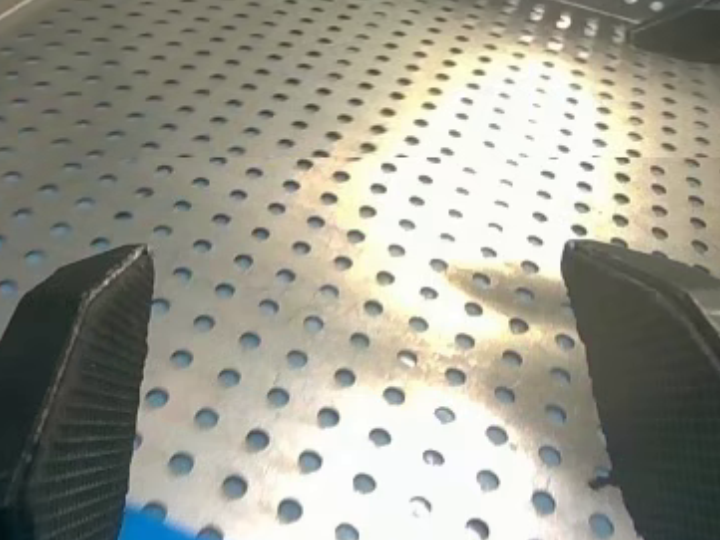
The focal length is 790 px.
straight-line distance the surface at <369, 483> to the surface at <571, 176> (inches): 6
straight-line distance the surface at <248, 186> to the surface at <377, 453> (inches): 4
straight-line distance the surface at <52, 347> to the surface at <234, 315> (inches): 7
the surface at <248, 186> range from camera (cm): 28
